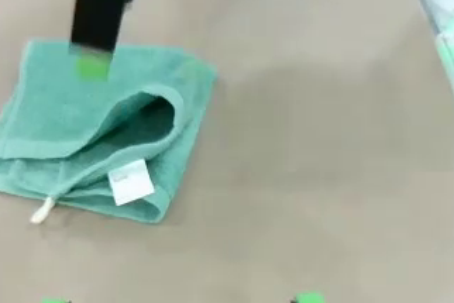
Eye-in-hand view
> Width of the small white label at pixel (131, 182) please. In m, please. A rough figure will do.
Roughly 0.03 metres
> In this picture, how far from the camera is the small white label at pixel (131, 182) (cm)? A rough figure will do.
Roughly 43 centimetres
